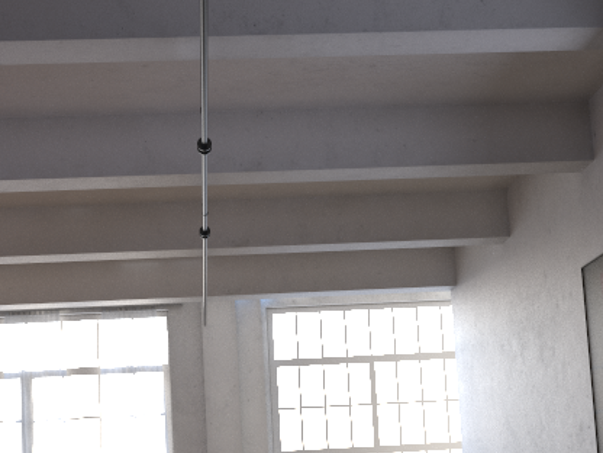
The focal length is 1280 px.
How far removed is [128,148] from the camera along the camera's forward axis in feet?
33.1

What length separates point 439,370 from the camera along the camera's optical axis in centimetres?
1875

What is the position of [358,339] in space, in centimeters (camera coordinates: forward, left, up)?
(1878, -84, -165)

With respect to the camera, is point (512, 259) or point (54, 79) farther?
point (512, 259)

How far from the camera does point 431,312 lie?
62.1 feet

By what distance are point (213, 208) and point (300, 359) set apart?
6.07 meters

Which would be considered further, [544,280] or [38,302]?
[38,302]

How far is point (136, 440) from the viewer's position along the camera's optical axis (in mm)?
17884

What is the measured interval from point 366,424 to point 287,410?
3.81ft

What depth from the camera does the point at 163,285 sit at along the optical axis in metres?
15.7

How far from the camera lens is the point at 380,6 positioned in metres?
7.38

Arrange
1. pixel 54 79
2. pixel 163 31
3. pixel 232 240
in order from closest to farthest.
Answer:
pixel 163 31, pixel 54 79, pixel 232 240

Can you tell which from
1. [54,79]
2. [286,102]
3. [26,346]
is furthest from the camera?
[26,346]

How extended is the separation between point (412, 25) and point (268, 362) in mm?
11695

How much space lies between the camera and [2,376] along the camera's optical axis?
1811cm

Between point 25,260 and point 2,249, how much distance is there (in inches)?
12.4

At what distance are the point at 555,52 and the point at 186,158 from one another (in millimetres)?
2932

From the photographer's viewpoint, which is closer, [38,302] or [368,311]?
[38,302]

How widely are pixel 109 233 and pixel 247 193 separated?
4.69 feet

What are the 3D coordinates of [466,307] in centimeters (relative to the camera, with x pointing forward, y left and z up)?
(1543, -198, -97)

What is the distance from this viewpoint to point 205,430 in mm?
18032

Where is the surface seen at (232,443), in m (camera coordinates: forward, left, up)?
(17.90, 0.97, -3.05)

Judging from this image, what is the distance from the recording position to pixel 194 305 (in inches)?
725
